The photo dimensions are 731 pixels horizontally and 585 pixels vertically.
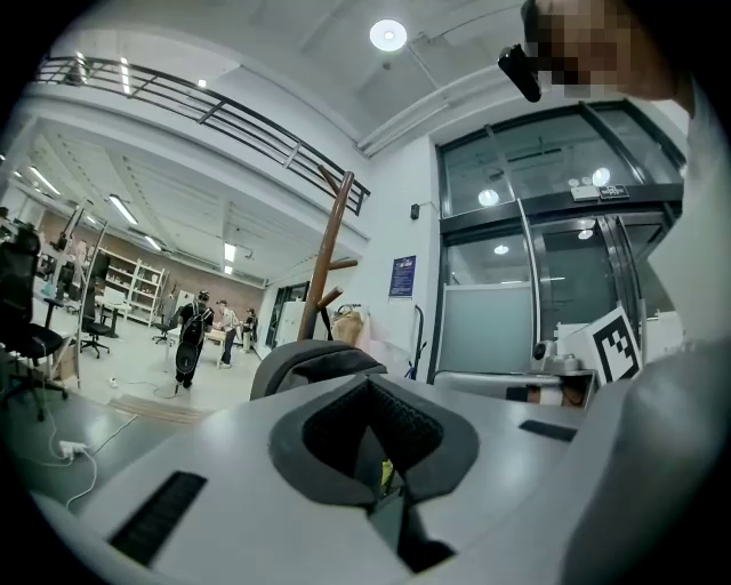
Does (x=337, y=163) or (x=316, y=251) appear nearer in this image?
(x=337, y=163)

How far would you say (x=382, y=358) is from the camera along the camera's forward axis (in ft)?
5.471

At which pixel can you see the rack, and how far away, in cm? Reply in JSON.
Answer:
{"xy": [324, 264], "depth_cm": 39.6}

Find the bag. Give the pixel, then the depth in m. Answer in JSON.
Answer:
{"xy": [307, 359], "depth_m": 0.242}

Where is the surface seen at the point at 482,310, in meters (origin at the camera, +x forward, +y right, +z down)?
(1.537, 1.170, 0.189)

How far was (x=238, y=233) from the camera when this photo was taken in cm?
286.8

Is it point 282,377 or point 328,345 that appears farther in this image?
point 328,345

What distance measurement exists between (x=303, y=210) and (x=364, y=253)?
1.040 m

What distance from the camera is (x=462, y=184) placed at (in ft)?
6.850

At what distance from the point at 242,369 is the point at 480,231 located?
5501mm

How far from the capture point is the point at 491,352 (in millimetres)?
1361

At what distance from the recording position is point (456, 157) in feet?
7.438

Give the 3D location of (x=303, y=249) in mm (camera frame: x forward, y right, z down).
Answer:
(3350, -1270, -851)

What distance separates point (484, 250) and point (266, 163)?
2.612 meters

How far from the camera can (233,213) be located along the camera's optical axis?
7.312 ft

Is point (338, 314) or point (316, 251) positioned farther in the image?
point (316, 251)

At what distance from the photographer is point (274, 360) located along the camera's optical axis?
0.218 m

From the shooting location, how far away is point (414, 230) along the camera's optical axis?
1946mm

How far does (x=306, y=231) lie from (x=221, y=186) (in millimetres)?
1130
